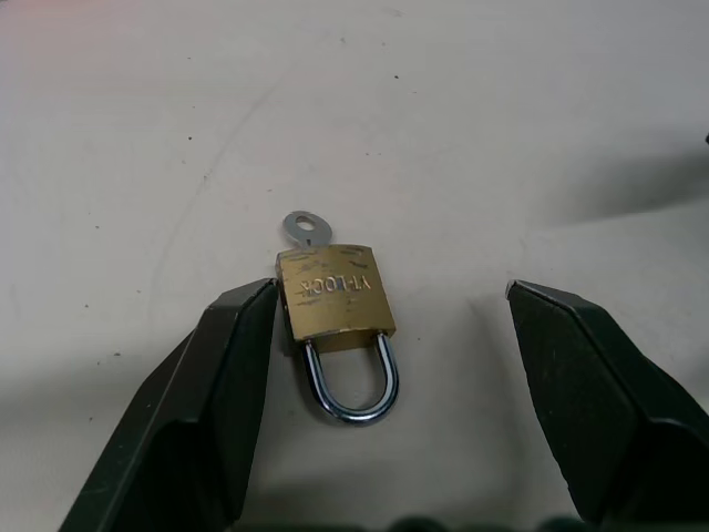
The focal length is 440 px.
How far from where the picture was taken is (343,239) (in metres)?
0.116

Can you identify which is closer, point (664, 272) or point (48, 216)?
point (48, 216)

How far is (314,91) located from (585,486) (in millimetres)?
134

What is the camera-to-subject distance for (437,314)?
10.9 centimetres

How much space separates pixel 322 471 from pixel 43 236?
8.2 cm

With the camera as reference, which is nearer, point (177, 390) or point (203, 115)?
point (177, 390)

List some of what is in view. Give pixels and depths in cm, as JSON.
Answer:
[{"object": "brass padlock", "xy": [335, 292], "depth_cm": 9.6}, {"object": "key", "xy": [307, 231], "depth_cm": 11.4}]

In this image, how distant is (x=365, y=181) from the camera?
0.426ft

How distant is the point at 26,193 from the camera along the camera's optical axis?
4.13 inches

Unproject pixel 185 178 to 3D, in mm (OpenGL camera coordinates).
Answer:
(-45, 24, -117)

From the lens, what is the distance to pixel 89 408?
8.2 cm

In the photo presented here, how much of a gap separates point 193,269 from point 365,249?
0.134 ft

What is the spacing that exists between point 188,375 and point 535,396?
7.0cm

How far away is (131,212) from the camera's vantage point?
108 mm

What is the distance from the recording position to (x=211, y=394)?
6.2 centimetres

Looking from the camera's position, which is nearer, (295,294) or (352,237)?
(295,294)

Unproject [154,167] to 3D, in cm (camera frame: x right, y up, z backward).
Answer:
(-5.4, 2.7, -11.7)

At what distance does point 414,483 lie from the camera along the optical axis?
0.283ft
